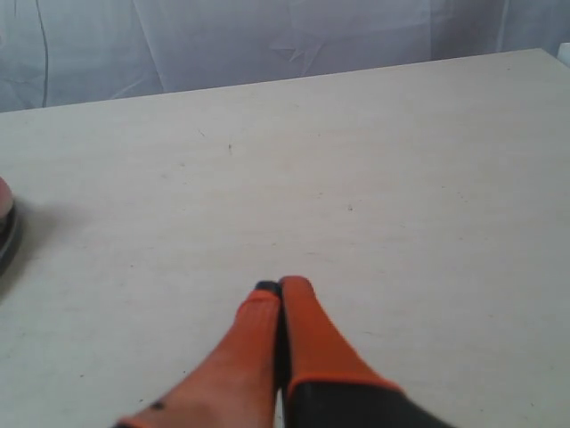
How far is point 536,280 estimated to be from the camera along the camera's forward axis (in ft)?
1.072

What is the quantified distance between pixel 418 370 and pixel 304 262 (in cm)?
12.1

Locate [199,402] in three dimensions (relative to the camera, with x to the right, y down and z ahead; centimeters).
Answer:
(-1.2, 3.0, 6.4)

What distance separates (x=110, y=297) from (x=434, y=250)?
0.265 metres

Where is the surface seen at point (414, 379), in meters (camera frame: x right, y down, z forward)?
(0.082, 0.115, 0.278)

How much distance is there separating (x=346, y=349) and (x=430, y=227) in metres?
0.320

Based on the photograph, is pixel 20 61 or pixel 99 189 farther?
pixel 20 61

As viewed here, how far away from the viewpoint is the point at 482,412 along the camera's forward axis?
10.15 inches

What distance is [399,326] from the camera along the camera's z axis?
30.8 cm

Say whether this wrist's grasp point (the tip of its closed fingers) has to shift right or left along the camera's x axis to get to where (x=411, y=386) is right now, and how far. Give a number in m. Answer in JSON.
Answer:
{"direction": "right", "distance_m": 0.080}

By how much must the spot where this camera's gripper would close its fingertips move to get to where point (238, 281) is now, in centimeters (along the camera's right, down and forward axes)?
(-3.6, 3.8, 23.5)

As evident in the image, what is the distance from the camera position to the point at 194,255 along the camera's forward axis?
0.385 m

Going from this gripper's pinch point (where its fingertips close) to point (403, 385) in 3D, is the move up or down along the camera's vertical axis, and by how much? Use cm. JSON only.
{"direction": "down", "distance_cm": 8.6}

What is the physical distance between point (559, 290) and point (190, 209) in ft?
1.048

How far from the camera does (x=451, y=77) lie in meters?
0.611

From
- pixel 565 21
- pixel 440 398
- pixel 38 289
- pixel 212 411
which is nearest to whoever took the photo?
pixel 212 411

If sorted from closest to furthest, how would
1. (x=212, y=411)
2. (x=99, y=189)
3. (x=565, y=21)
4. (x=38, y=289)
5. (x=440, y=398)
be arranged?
(x=212, y=411) → (x=440, y=398) → (x=38, y=289) → (x=99, y=189) → (x=565, y=21)

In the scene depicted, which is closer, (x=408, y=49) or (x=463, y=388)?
(x=463, y=388)

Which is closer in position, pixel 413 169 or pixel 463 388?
pixel 463 388

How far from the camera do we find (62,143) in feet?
1.909

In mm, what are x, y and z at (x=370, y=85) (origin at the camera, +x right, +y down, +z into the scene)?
(123, -155, 621)

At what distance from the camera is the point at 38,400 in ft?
0.957

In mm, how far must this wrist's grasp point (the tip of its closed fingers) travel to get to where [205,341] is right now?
215

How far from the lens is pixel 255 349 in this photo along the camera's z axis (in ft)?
0.266

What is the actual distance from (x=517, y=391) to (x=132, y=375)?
245 millimetres

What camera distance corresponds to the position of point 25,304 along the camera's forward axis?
36.0cm

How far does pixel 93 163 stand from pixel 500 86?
52.1 cm
